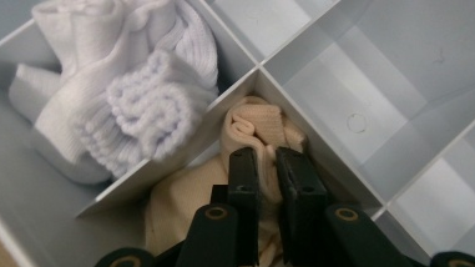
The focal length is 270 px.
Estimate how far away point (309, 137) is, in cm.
9.7
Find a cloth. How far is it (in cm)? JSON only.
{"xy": [258, 129], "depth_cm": 9.1}
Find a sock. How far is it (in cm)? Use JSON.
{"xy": [35, 85], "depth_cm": 9.6}
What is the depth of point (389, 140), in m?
0.14
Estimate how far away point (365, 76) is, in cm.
14.9
